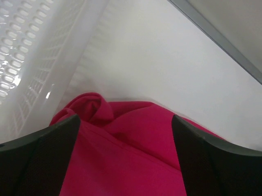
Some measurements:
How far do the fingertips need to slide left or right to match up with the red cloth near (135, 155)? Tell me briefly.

Roughly 1.3 cm right for the red cloth near (135, 155).

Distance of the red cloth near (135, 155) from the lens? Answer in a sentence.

That's 25.6 cm.

